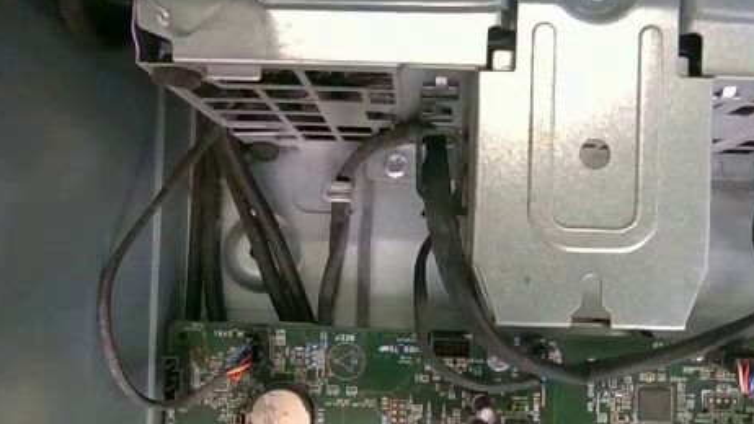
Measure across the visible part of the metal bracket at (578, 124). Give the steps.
True size ≈ 4.7 cm
Edge pixels: (478, 122), (708, 127)
Apparent size = √((708 − 478)² + (127 − 122)²) = 230 px
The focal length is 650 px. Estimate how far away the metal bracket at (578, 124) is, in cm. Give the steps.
Distance from the camera = focal length × true size / apparent size = 650 × 4.7 / 230 = 13.3 cm
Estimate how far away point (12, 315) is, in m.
0.138
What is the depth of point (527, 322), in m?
0.132
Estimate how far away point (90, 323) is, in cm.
17.1
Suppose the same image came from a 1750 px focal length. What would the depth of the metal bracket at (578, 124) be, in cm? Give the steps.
Distance from the camera = focal length × true size / apparent size = 1750 × 4.7 / 230 = 35.8 cm
